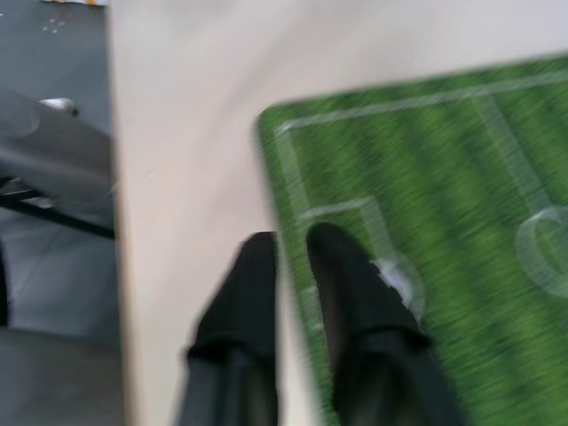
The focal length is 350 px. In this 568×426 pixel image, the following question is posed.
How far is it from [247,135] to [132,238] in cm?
7.3

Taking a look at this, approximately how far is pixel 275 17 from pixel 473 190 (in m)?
0.149

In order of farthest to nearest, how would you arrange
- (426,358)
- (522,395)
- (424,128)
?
(424,128) > (522,395) > (426,358)

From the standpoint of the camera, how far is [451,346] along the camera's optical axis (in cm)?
13.3

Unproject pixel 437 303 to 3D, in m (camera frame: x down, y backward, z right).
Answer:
(0.036, -0.139, 0.063)

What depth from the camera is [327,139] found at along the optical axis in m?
0.171

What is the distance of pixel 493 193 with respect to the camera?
155 millimetres

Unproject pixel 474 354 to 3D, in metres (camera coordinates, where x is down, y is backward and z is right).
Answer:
(0.054, -0.131, 0.074)

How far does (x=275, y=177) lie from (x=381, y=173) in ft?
0.161

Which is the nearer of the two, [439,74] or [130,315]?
[130,315]

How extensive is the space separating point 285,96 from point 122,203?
97mm

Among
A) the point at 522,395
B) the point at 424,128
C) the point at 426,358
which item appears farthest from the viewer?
the point at 424,128

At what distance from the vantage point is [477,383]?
0.418 feet

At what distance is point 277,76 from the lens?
0.622 ft

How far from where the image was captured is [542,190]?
0.508ft

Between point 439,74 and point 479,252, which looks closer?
point 479,252

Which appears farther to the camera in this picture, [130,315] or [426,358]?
[130,315]

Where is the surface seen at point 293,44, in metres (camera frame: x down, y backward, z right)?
(-0.095, -0.198, 0.008)

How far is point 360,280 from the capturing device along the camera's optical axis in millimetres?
69

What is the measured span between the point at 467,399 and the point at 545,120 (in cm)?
13.6

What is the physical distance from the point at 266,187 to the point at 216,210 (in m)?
0.025

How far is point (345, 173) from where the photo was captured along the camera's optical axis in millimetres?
163

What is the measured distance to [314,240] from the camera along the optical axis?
89 mm
